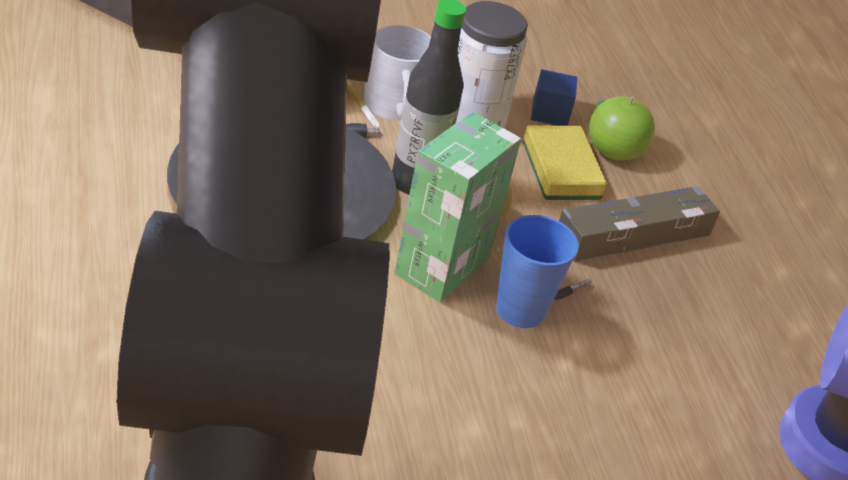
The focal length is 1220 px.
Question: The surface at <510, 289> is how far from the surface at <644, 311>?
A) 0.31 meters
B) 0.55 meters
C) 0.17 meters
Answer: C)

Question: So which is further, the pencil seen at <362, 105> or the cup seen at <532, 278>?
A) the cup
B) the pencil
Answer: B)

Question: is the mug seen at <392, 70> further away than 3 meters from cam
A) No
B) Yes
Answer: A)

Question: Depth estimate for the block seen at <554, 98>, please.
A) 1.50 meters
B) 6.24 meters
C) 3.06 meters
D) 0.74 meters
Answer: A)

